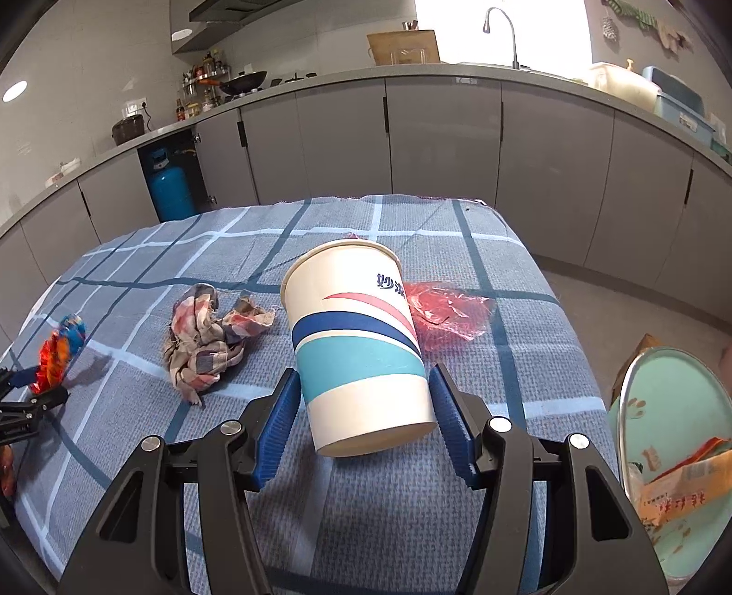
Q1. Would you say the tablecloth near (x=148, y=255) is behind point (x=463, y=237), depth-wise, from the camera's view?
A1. yes

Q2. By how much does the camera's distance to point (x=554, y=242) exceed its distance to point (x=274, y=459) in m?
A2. approx. 0.876 metres

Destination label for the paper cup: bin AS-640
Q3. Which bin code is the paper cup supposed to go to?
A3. Bin AS-640

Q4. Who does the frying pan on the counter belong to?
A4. I can't tell from the photo who owns it.

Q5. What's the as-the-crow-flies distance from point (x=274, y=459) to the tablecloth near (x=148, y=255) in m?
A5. approx. 0.438 metres

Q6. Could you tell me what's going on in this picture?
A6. A black gripper with blue pads is holding a tilted paper cup above a table covered with a checked cloth, in a kitchen with grey cabinets.

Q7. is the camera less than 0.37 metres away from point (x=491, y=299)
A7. yes

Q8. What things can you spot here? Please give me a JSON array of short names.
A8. ["paper cup", "gripper", "checked tablecloth", "crumpled patterned item", "crumpled red see-through wrapper", "gas cylinder", "grey cabinets", "frying pan", "faucet", "wooden board", "plastic tubs", "green-lined bin"]

